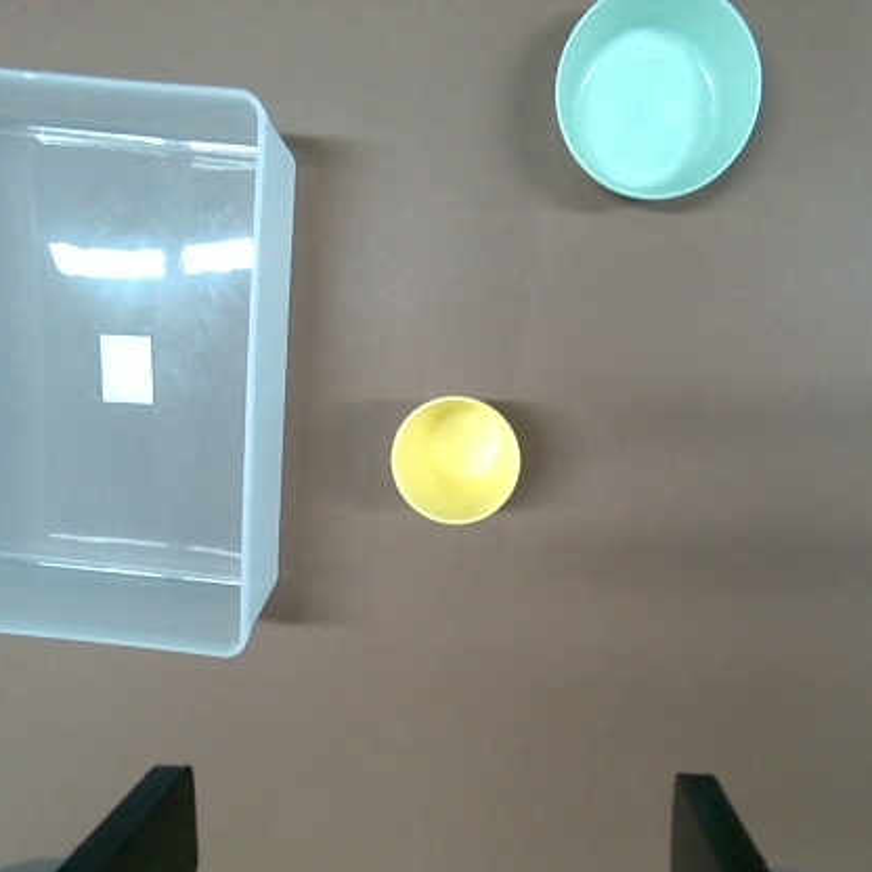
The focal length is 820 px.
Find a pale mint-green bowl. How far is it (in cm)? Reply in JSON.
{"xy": [659, 78], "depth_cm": 51.0}
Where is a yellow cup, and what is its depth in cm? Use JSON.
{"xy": [453, 449], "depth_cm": 55.5}
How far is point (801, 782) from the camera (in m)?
0.612
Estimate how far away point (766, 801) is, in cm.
61.6
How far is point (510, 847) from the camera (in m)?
0.629
